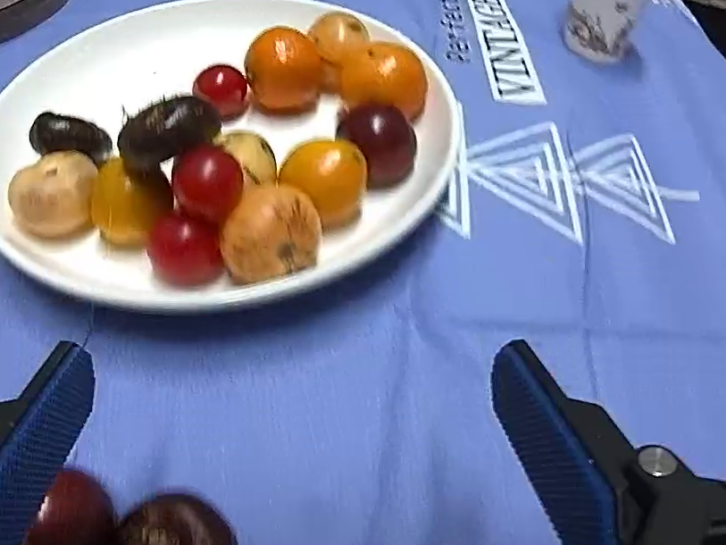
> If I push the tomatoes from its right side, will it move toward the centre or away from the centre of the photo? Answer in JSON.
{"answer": "away from the centre"}
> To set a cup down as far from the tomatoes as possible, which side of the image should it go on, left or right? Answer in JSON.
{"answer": "right"}
